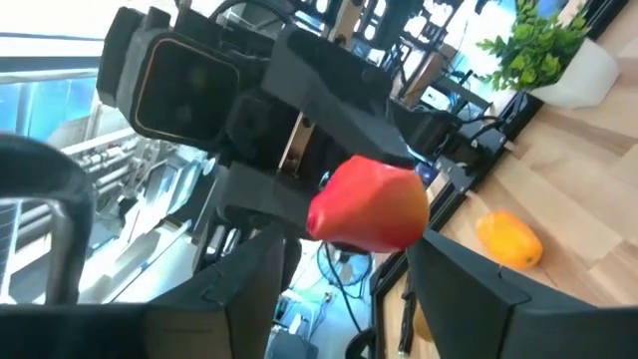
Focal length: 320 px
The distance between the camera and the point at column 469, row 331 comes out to 0.07m.
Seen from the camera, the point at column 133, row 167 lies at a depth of 4.00m.
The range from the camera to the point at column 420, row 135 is 0.57m.
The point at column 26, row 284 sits 2.97m from the camera.
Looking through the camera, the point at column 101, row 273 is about 3.97m away.
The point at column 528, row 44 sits 0.40m from the camera.
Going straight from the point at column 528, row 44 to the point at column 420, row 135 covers 0.21m.
